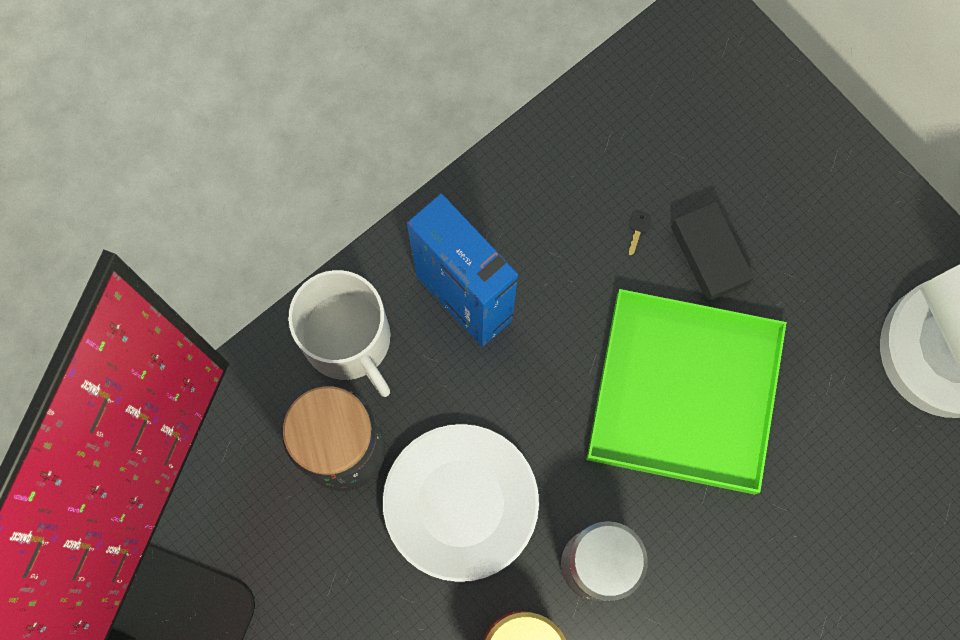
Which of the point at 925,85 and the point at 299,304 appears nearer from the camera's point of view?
the point at 299,304

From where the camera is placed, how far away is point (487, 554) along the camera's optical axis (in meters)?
1.16

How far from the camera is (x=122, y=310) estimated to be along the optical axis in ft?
2.54

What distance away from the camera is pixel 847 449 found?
3.930ft

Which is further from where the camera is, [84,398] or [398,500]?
[398,500]

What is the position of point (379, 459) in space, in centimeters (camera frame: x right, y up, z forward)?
(-9.3, -12.9, 115.2)

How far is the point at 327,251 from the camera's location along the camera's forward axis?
217.7 centimetres

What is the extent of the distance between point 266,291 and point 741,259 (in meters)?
1.14

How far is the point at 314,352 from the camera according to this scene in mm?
1213

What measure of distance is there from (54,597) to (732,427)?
64.3cm

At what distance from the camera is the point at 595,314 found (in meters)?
1.23

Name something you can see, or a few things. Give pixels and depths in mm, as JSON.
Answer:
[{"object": "mug", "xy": [341, 326], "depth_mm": 1218}, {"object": "key", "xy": [638, 228], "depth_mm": 1243}]

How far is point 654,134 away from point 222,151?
1147 millimetres

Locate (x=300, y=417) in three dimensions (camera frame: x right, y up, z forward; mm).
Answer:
(-152, -83, 1057)

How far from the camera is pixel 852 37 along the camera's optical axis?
1.31 meters

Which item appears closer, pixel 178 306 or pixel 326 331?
pixel 326 331

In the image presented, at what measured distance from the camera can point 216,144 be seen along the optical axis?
221.9 cm

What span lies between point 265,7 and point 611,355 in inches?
52.36
